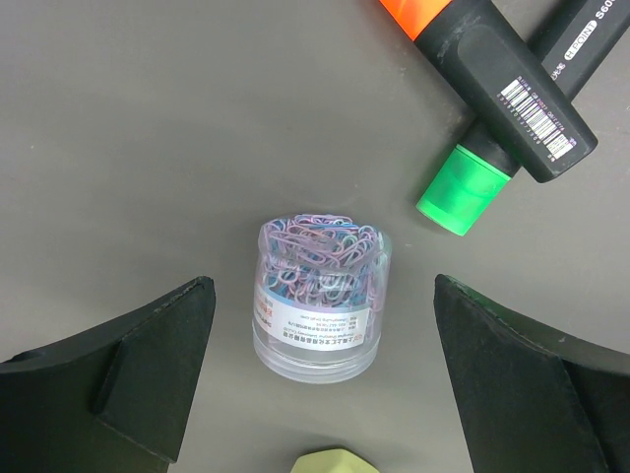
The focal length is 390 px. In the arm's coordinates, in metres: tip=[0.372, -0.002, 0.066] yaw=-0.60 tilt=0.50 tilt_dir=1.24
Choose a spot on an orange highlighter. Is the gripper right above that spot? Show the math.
Orange highlighter: pixel (465, 36)
Spot straight below the gripper: (322, 286)
Offset right in the picture ≈ 0.047 m
Offset up in the picture ≈ 0.088 m
Picture right, in the arm's axes = (cos(yaw), sin(yaw)) = (cos(-0.60), sin(-0.60)) = (0.825, -0.565)
Picture up, in the arm's axes = (-sin(yaw), cos(yaw)) = (0.565, 0.825)
Move = offset right × picture right + offset up × picture up = 0.047 × (0.825, -0.565) + 0.088 × (0.565, 0.825) = (0.088, 0.046) m
Target = tip + move = (0.372, -0.002) + (0.088, 0.046) = (0.460, 0.044) m
Length of the move = √(0.088² + 0.046²) = 0.099 m
Lined up (within 0.02 m)? 0.099 ≥ 0.02, so no
